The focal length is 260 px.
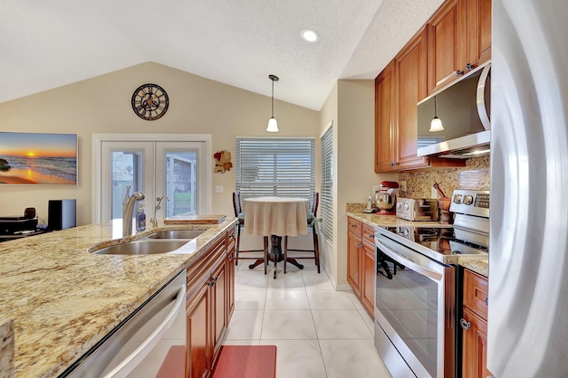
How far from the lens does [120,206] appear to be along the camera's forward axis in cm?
420

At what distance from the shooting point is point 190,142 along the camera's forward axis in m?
4.23

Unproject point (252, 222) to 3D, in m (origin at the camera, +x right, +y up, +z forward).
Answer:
(-0.40, -0.41, 3.26)

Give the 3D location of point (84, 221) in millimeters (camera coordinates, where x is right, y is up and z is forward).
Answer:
(-3197, -516, 4176)

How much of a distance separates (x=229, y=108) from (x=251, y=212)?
1958 mm

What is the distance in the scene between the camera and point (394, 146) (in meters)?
2.43

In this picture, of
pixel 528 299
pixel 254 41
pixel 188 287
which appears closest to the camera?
pixel 528 299

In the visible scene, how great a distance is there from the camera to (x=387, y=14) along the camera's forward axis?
1.82 metres

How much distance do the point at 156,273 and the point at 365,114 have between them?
2.68 meters

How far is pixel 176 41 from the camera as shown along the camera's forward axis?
3235 mm

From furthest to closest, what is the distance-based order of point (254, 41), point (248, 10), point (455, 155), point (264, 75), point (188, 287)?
point (264, 75) → point (254, 41) → point (248, 10) → point (455, 155) → point (188, 287)

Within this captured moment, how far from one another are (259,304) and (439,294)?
72.5 inches

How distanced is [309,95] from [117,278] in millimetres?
3415

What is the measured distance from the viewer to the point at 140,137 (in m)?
4.19

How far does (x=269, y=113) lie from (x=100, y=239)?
334cm

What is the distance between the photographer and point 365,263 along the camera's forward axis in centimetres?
225

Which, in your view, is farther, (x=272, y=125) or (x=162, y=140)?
(x=162, y=140)

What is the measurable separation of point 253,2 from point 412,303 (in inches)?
95.2

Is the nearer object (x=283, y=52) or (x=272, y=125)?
(x=283, y=52)

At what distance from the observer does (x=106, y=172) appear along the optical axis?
4.19 meters

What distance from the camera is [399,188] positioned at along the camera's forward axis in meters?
2.78

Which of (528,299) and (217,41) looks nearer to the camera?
(528,299)

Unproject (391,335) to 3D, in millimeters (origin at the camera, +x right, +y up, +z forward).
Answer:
(649, -880, 1558)
